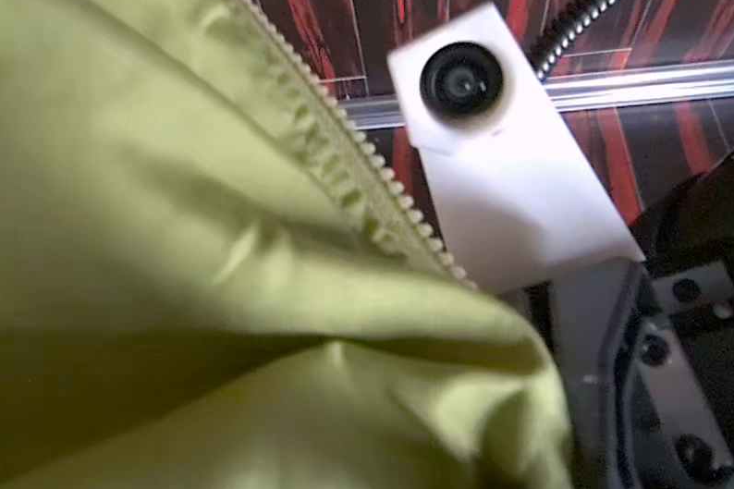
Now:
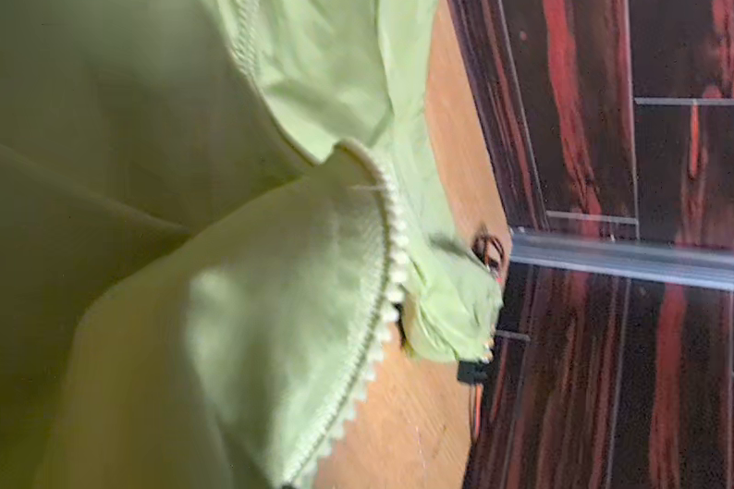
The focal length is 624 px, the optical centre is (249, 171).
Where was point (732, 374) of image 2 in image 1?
hidden
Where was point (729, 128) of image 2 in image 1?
out of view
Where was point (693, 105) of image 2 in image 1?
out of view
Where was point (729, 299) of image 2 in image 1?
hidden
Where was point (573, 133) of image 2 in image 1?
out of view
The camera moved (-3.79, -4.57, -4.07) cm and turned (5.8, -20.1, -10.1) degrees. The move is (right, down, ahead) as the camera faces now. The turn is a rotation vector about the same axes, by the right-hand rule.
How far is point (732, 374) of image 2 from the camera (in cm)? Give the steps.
Same point in image 1: hidden, so can't triangulate
Depth by eye ~ 73.5 cm
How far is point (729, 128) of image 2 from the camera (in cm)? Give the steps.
Same point in image 1: out of view, so can't triangulate
Depth by eye ~ 64.0 cm
